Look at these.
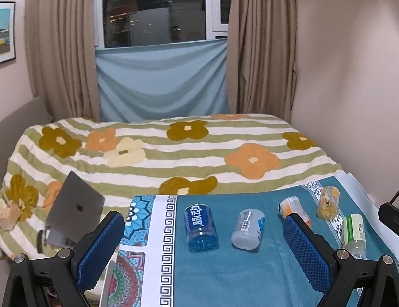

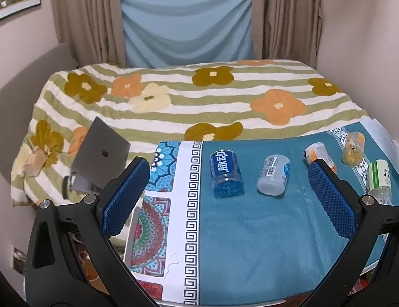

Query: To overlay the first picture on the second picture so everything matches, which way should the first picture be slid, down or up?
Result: Up
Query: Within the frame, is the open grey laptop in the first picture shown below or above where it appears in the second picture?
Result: Below
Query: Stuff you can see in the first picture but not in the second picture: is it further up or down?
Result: Up
